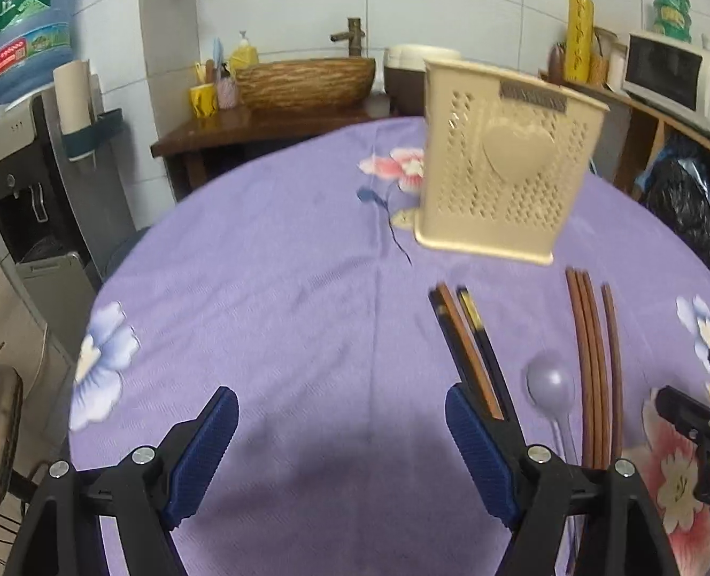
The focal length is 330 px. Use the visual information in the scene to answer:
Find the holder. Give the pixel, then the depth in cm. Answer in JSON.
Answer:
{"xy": [496, 168], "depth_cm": 21.5}

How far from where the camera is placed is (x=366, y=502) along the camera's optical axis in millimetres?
127

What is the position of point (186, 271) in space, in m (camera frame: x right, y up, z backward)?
(-0.139, 0.014, -0.246)

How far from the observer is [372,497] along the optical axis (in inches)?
5.07

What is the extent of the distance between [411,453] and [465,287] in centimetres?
12.8

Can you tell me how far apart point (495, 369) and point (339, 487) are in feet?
0.366

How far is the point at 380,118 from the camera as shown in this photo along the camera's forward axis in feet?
2.223

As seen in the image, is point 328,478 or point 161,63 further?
point 161,63

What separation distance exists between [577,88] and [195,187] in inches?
55.99

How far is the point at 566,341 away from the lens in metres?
0.197

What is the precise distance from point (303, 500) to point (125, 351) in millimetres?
156

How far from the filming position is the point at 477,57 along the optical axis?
936mm

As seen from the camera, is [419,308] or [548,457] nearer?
[548,457]

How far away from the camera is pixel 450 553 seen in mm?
106

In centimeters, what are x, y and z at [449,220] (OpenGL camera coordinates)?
(7.7, 5.5, -25.7)

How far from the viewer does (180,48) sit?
70.7cm

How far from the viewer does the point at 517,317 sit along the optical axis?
21.4 cm

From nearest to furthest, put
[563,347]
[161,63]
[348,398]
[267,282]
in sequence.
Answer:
[348,398]
[563,347]
[267,282]
[161,63]
